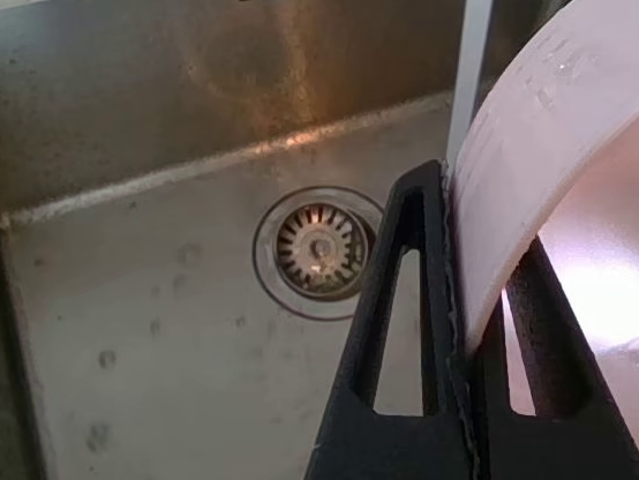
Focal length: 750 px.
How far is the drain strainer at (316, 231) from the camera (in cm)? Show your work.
Physical size ≈ 10.3 cm
Opposite edges: (293, 312), (330, 187)
Apparent size = √((330 − 293)² + (312 − 187)²) = 130 px
Distance from the camera = focal length × physical size / apparent size = 750 × 10.3 / 130 = 59.4 cm
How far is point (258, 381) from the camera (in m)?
0.547
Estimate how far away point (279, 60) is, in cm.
52.2
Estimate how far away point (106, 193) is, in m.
0.562
